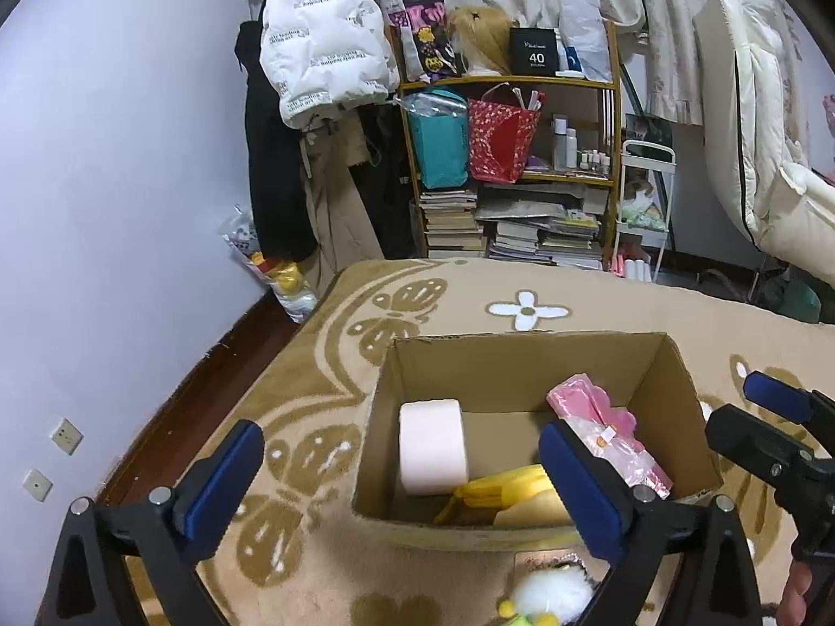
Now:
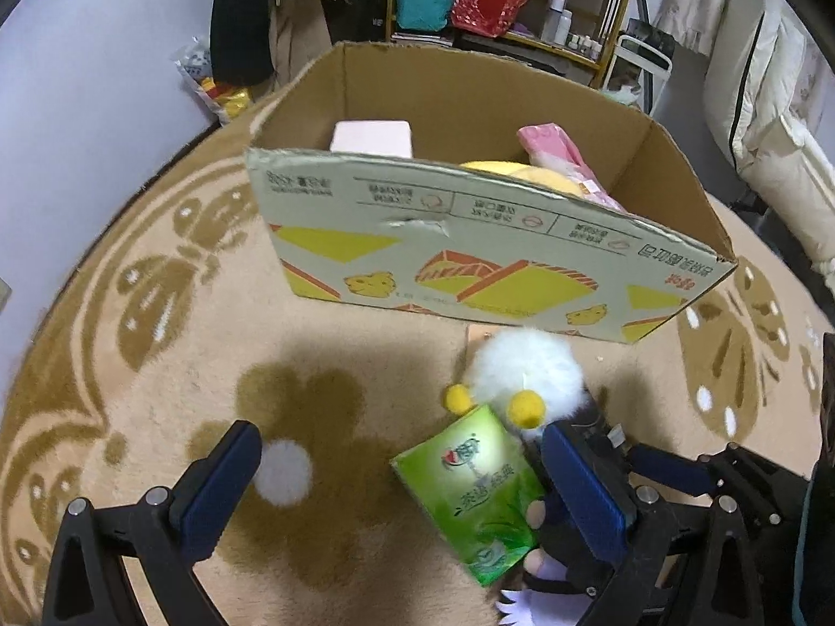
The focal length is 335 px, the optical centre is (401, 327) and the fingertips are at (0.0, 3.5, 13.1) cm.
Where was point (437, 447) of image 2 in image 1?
out of view
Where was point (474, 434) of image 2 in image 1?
out of view
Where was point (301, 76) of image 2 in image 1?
[372, 396]
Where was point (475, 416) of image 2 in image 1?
[516, 622]
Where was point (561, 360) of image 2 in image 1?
[574, 589]
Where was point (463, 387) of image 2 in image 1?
[509, 602]
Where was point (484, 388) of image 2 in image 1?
[522, 607]
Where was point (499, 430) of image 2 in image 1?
out of view
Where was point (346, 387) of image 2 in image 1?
[429, 606]
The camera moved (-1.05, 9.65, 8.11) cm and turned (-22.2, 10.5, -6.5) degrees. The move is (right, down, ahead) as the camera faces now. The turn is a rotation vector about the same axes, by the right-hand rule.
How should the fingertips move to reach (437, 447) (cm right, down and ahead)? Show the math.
Same point in image 1: out of view, so can't triangulate
Depth by eye ≈ 14.0 cm
Right of the camera ≈ 1.6 cm
Down from the camera ≈ 5.3 cm
From the fingertips = (right, down, depth) − fingertips = (1.6, 5.3, 14.0) − (0.0, 3.5, 13.1) = (1.6, 1.8, 0.9) cm
If I closed now, would that point be between the fingertips? no
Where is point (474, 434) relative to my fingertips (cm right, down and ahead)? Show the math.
Same point in image 1: out of view, so can't triangulate
Depth by eye ≈ 14.3 cm
Right of the camera ≈ 3.3 cm
Down from the camera ≈ 4.8 cm
From the fingertips = (right, down, depth) − fingertips = (3.3, 4.8, 14.3) − (0.0, 3.5, 13.1) = (3.3, 1.3, 1.2) cm
If I closed now, would that point be between the fingertips? maybe
